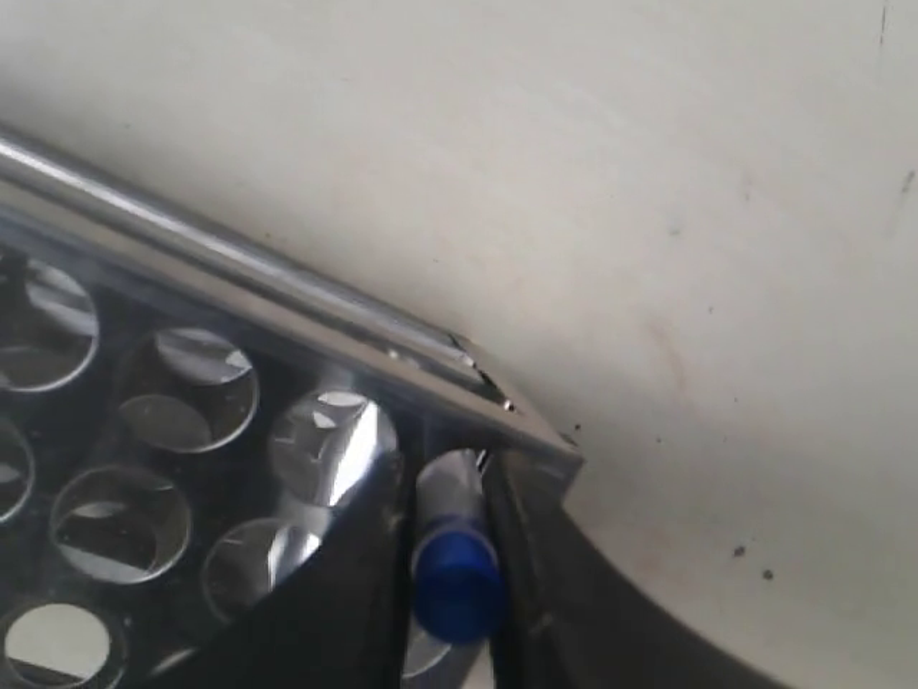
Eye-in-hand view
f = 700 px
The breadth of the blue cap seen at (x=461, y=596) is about 1.1 centimetres.
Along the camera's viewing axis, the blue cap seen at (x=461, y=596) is 8.9 centimetres out.
